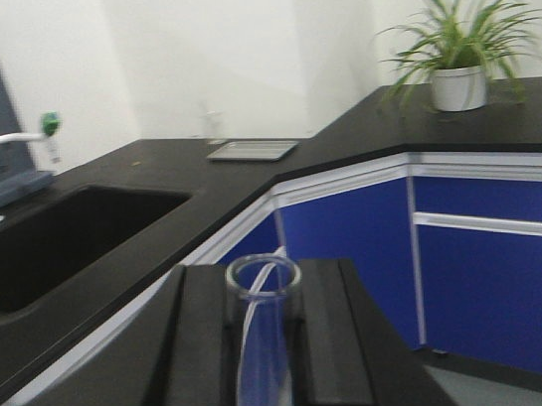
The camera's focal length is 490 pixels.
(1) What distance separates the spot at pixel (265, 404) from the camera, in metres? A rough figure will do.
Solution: 0.1
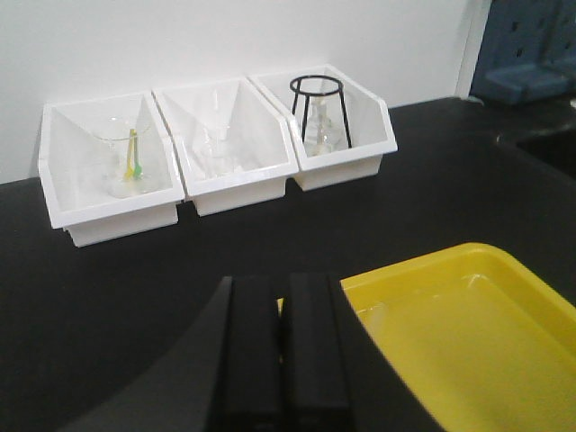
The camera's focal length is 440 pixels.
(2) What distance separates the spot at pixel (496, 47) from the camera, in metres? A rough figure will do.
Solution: 0.9
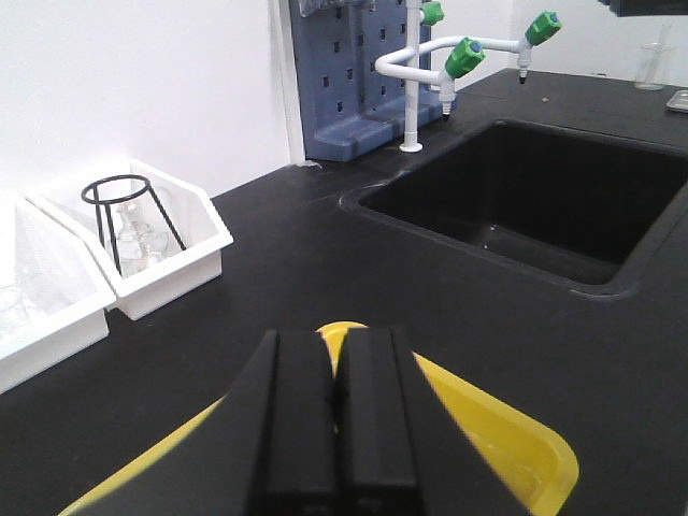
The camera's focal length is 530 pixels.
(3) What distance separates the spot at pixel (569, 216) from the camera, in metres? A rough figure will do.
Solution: 1.1
